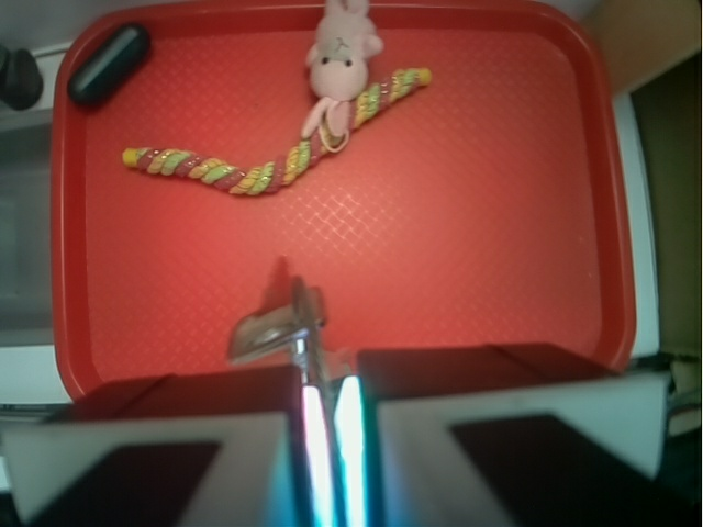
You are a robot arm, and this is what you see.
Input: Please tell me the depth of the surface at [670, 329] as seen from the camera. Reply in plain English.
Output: Seen from the camera, the surface at [670, 329] lies at a depth of 255 mm.
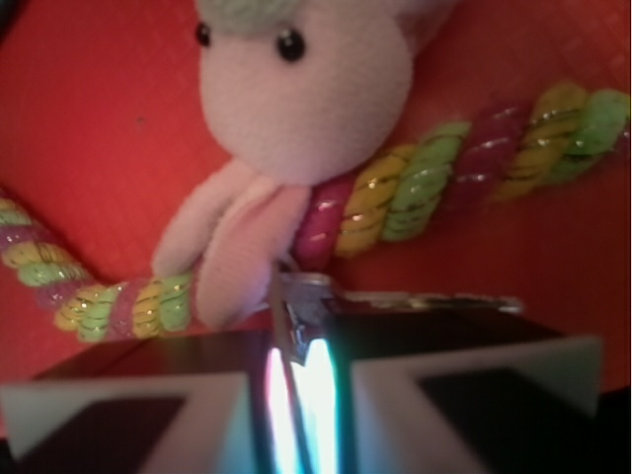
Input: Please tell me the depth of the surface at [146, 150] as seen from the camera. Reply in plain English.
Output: Seen from the camera, the surface at [146, 150] lies at a depth of 93 mm.
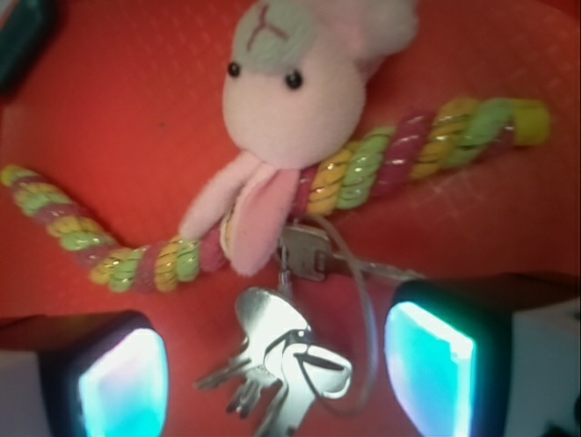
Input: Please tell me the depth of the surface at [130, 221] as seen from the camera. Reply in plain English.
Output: Seen from the camera, the surface at [130, 221] lies at a depth of 124 mm.
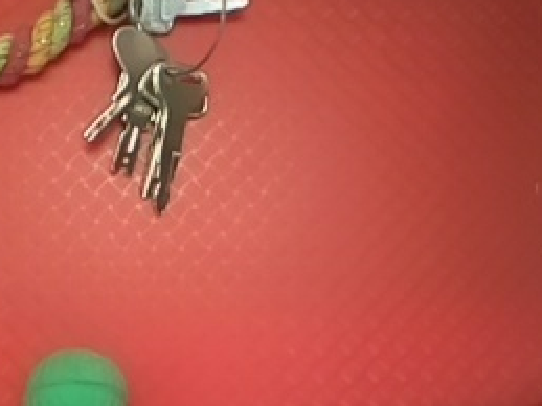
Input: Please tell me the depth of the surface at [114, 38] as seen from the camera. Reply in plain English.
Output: Seen from the camera, the surface at [114, 38] lies at a depth of 275 mm.
